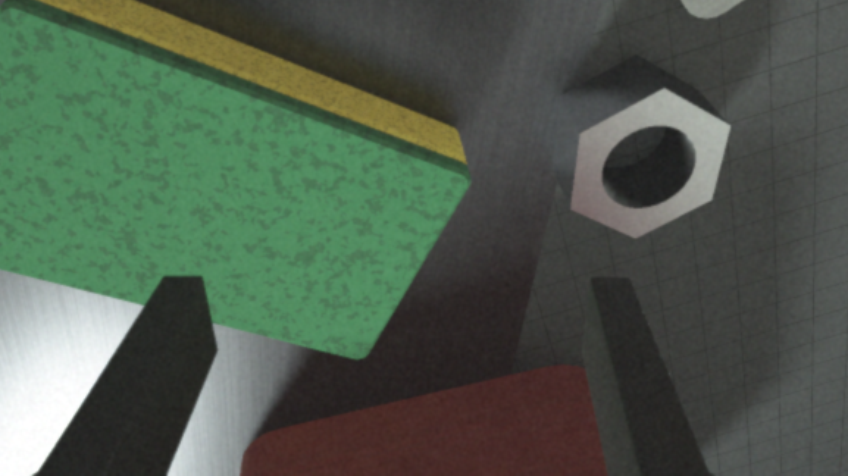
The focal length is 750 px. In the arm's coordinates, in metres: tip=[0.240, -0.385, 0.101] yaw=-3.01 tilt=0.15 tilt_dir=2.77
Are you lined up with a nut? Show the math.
Nut: pixel (653, 177)
Going straight down, the gripper lands at: (384, 176)
Error right in the image ≈ 0.074 m
Error up in the image ≈ -0.016 m
Image right, in the arm's axes = (cos(yaw), sin(yaw)) = (cos(-3.01), sin(-3.01)) = (-0.991, -0.131)
Image up, in the arm's axes = (-sin(yaw), cos(yaw)) = (0.131, -0.991)
Move = error right * image right + error up * image up = 0.074 * (-0.991, -0.131) + (-0.016) * (0.131, -0.991) = (-0.075, 0.006) m
New position = tip + move = (0.240, -0.385) + (-0.075, 0.006) = (0.165, -0.379) m
Length of the move = sqrt((-0.075)^2 + 0.006^2) = 0.075 m
Lined up (within 0.02 m)? 0.075 >= 0.02, so no
